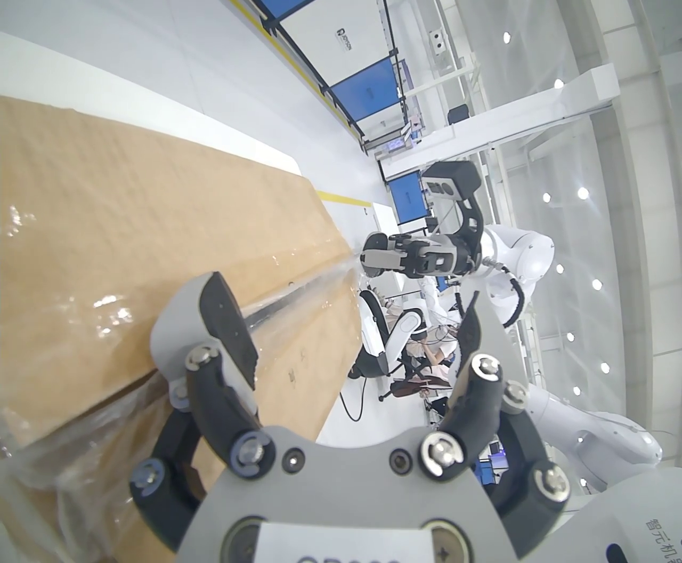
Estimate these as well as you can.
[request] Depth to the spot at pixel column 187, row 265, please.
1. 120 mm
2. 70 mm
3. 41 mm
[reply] 1
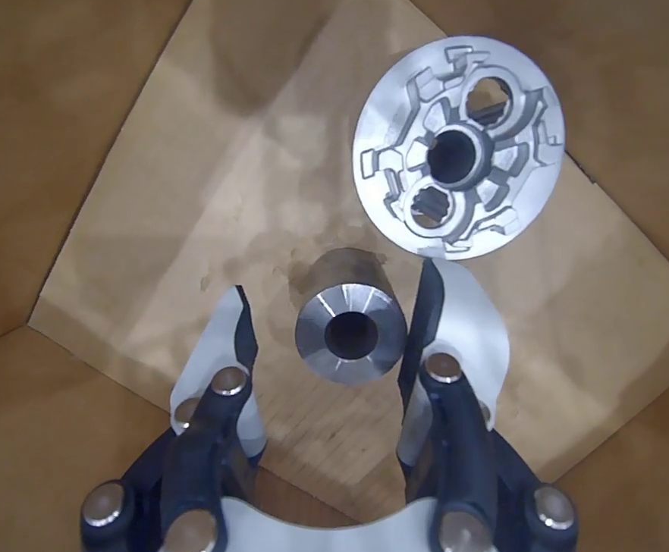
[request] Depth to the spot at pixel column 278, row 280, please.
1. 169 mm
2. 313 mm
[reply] 1
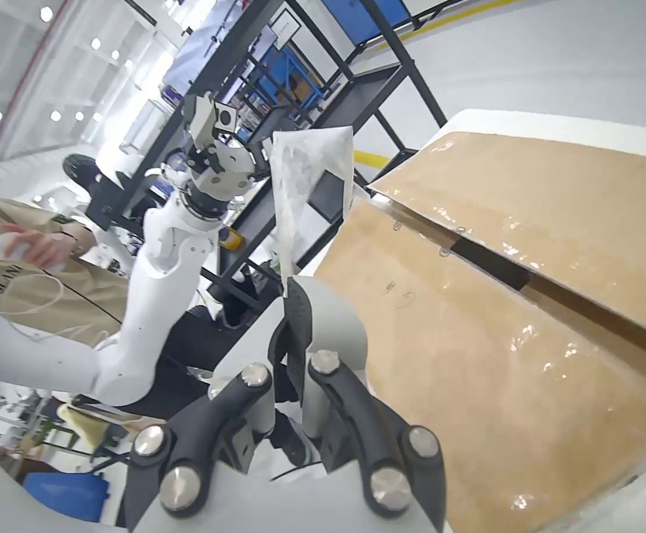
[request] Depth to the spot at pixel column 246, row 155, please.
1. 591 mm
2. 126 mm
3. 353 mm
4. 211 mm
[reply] 3
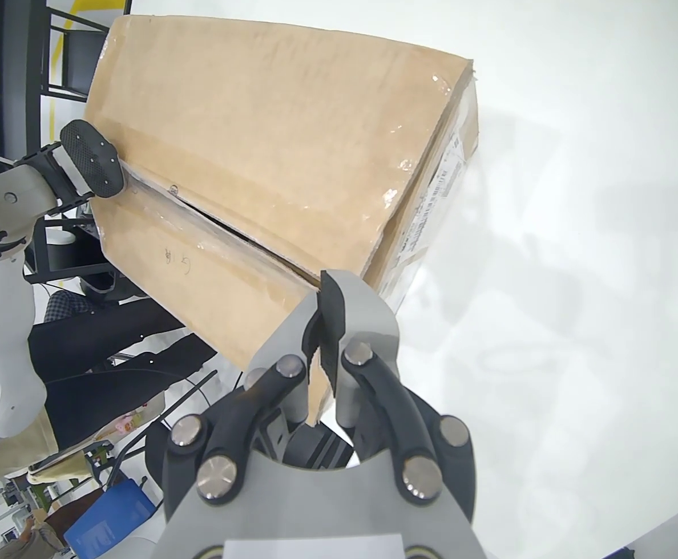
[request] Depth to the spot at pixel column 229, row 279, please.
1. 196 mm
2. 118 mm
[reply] 1
